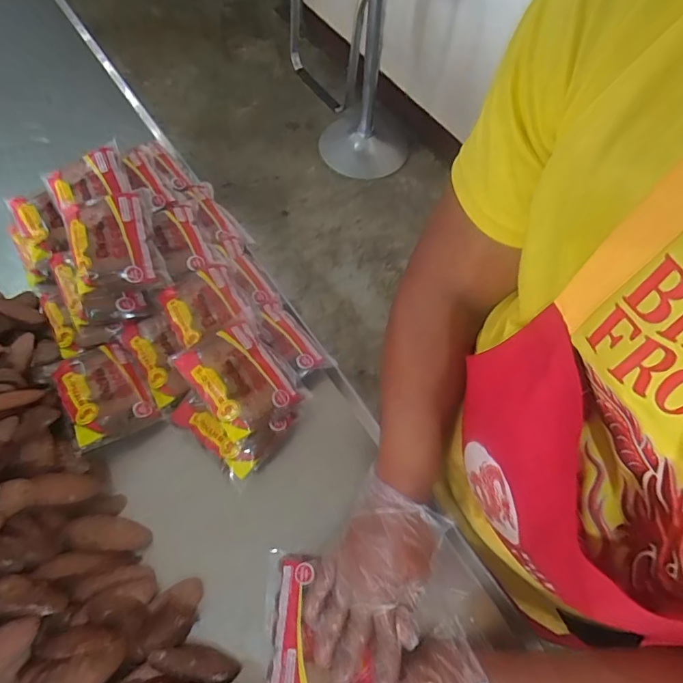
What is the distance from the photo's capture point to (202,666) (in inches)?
19.68

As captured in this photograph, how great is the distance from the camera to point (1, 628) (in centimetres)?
45.9

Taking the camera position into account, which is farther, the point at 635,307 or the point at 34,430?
the point at 34,430

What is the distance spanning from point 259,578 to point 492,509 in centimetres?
31.2

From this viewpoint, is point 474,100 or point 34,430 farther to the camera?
point 474,100

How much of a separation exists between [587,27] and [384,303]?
1463 mm

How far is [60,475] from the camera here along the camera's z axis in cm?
54.2

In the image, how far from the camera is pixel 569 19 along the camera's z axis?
0.818 ft

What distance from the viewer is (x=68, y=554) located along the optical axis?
52.3 cm

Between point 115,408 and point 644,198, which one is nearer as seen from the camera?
point 644,198

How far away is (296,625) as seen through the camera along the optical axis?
1.694ft

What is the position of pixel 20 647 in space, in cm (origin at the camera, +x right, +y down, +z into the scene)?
(-31.1, 29.7, 45.5)

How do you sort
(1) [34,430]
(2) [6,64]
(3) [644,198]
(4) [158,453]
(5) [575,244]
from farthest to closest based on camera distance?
(2) [6,64]
(4) [158,453]
(1) [34,430]
(5) [575,244]
(3) [644,198]

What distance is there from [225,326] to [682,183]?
488 mm

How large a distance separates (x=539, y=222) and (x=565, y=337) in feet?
0.241

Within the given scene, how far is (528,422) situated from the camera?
0.330 meters

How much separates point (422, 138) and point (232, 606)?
1.967 meters

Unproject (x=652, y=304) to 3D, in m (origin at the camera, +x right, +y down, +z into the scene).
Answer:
(0.155, -0.018, 0.233)

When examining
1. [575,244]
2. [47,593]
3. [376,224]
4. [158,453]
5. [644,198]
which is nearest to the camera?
[644,198]

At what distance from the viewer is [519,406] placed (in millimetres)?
339

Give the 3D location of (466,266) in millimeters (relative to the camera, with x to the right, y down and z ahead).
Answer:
(109, -66, 411)

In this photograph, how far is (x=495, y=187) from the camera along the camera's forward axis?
33.9cm

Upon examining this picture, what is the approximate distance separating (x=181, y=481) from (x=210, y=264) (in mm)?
297
